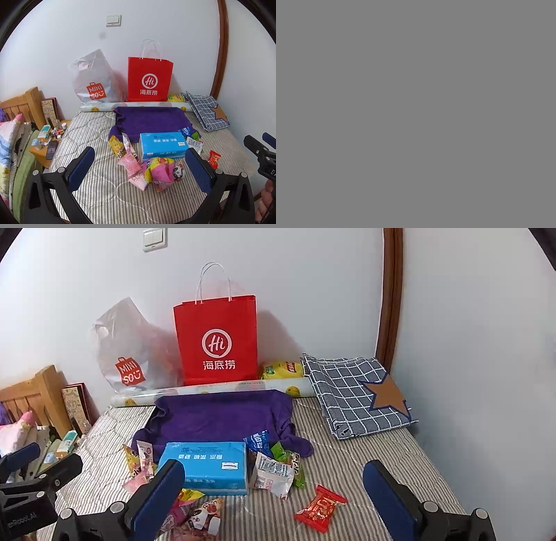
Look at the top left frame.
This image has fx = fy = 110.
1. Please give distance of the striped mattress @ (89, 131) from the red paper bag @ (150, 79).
approximately 38.9 centimetres
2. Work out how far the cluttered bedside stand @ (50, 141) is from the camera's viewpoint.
approximately 50.1 centimetres
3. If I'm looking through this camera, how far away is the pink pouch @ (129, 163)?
approximately 28.0 centimetres
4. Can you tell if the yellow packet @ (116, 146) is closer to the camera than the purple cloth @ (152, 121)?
yes
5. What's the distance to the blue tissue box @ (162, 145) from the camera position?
approximately 31.3 centimetres
